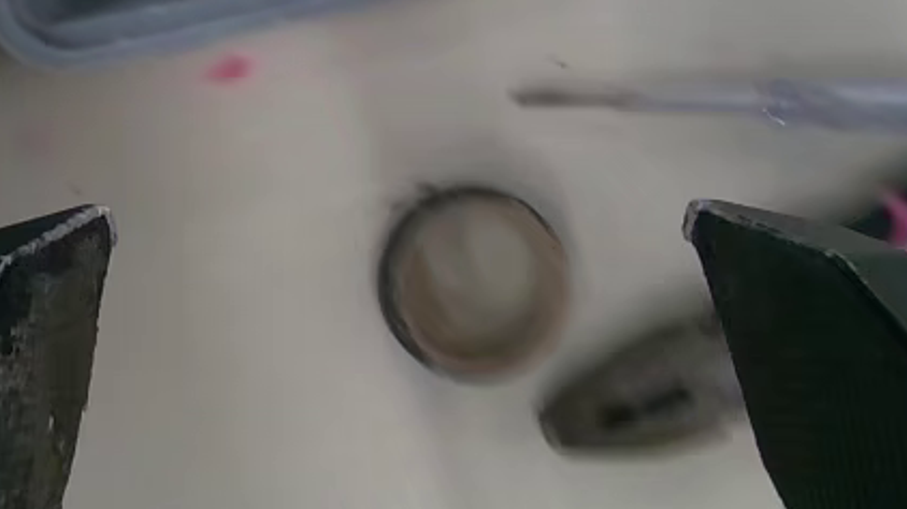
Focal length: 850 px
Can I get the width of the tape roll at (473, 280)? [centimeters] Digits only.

4.2

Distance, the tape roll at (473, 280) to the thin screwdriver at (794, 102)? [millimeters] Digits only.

84

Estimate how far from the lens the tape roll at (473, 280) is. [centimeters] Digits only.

17.8

